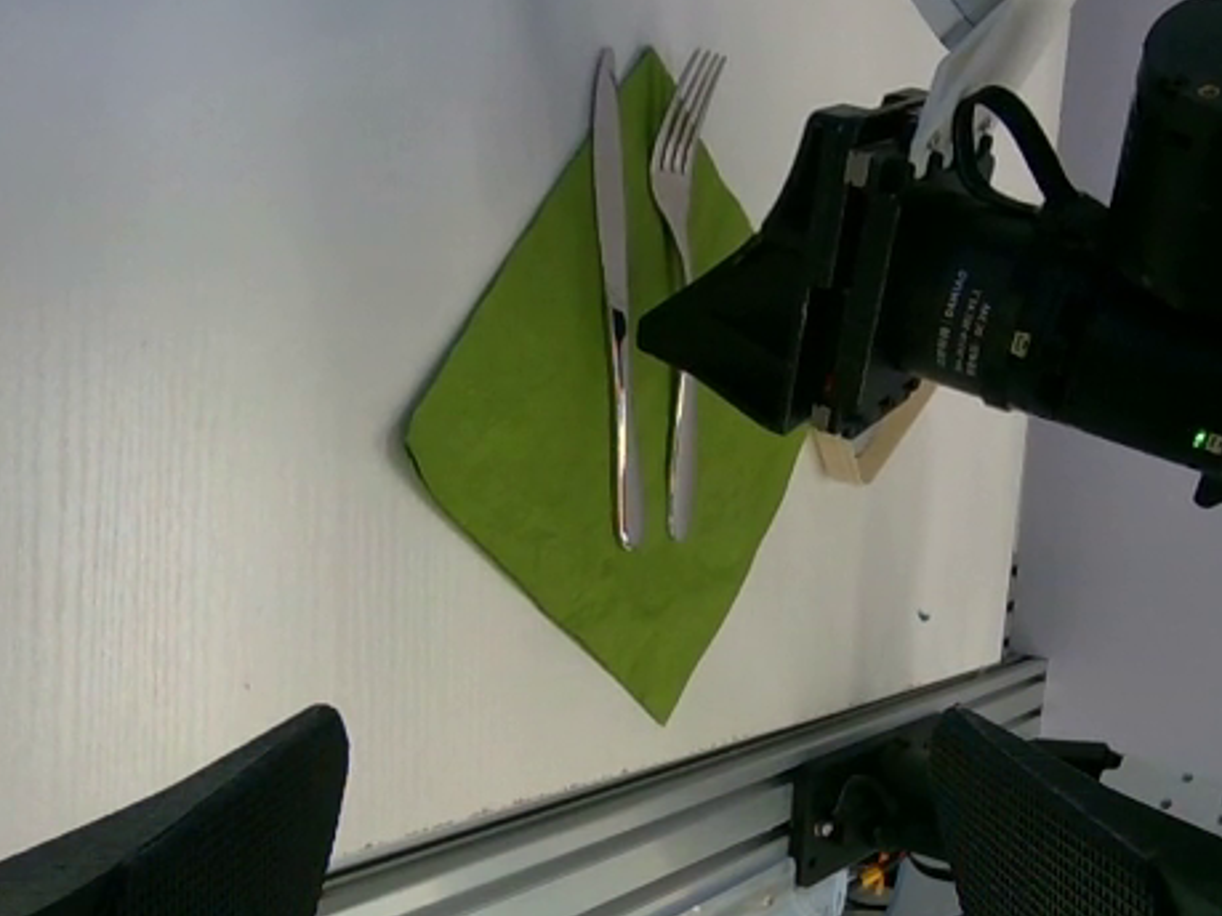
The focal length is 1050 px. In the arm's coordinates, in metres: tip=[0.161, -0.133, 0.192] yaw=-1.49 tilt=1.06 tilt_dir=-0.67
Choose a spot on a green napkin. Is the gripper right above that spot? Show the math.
Green napkin: at (509, 424)
Going straight down, the gripper lands at: (69, 577)
Error right in the image ≈ 0.151 m
Error up in the image ≈ 0.035 m
Image right, in the arm's axes = (cos(yaw), sin(yaw)) = (cos(-1.49), sin(-1.49)) = (0.081, -0.997)
Image up, in the arm's axes = (-sin(yaw), cos(yaw)) = (0.997, 0.081)
Move = error right × image right + error up × image up = 0.151 × (0.081, -0.997) + 0.035 × (0.997, 0.081) = (0.047, -0.148) m
New position = tip + move = (0.161, -0.133) + (0.047, -0.148) = (0.208, -0.281) m
Distance to move = √(0.047² + (-0.148)²) = 0.155 m
Lined up (within 0.02 m)? 0.155 ≥ 0.02, so no
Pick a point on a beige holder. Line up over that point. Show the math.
Beige holder: at (847, 459)
Going straight down, the gripper lands at: (69, 577)
Error right in the image ≈ 0.387 m
Error up in the image ≈ 0.013 m
Image right, in the arm's axes = (cos(yaw), sin(yaw)) = (cos(-1.49), sin(-1.49)) = (0.081, -0.997)
Image up, in the arm's axes = (-sin(yaw), cos(yaw)) = (0.997, 0.081)
Move = error right × image right + error up × image up = 0.387 × (0.081, -0.997) + 0.013 × (0.997, 0.081) = (0.044, -0.385) m
New position = tip + move = (0.161, -0.133) + (0.044, -0.385) = (0.205, -0.518) m
Distance to move = √(0.044² + (-0.385)²) = 0.388 m
Lined up before moving (within 0.02 m)? 0.388 ≥ 0.02, so no
